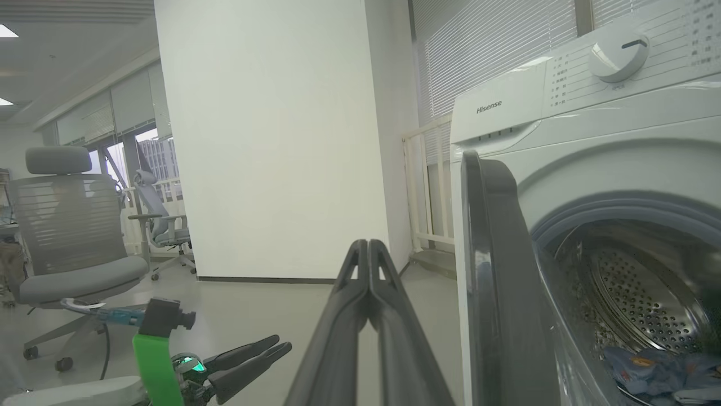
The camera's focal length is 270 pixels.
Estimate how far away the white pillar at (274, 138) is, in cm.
196.7
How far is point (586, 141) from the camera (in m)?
0.330
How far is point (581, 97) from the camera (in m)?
0.341
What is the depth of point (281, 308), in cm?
158.1
